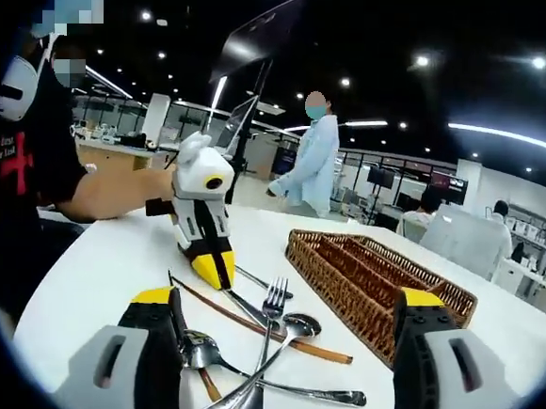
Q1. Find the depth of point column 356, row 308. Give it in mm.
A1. 204 mm.

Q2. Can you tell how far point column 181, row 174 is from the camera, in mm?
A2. 234 mm.

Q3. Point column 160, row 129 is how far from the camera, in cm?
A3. 486.8 cm.

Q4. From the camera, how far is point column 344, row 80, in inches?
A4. 120.0 in.

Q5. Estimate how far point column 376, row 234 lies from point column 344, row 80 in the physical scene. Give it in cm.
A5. 347.6 cm.

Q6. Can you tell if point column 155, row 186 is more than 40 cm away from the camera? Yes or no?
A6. No.

